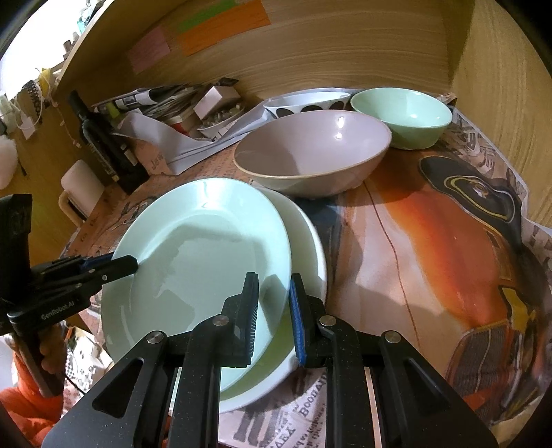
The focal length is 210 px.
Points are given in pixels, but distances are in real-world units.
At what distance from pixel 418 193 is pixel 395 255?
0.260 feet

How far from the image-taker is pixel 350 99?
0.253 metres

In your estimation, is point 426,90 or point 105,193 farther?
point 105,193

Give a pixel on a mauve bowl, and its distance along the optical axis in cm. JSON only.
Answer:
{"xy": [311, 152], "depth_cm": 24.6}

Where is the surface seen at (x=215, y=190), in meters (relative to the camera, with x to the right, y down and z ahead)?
(-0.048, -0.034, 0.181)

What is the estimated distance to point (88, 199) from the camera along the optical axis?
346 millimetres

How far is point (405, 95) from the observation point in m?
0.233

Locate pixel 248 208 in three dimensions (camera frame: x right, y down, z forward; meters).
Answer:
(-0.016, -0.015, 0.159)

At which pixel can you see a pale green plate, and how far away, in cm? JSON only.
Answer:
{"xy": [207, 248], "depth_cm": 17.2}

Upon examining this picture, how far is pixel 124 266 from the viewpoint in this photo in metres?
0.164

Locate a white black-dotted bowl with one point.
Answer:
[304,102]

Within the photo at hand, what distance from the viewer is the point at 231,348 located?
67mm

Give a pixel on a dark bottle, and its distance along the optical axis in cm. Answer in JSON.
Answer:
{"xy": [107, 145], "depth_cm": 31.3}

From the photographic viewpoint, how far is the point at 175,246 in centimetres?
18.7

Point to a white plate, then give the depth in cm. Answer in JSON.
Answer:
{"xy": [311, 241], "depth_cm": 13.6}

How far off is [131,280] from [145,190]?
0.249m

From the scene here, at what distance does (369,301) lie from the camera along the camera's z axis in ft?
0.400

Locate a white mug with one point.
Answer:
(81,193)

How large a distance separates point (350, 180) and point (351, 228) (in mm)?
41

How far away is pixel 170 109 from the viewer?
34.1cm

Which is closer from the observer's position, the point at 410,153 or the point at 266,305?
the point at 266,305

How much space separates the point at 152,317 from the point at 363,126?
0.276m

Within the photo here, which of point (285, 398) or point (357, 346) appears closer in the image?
point (357, 346)
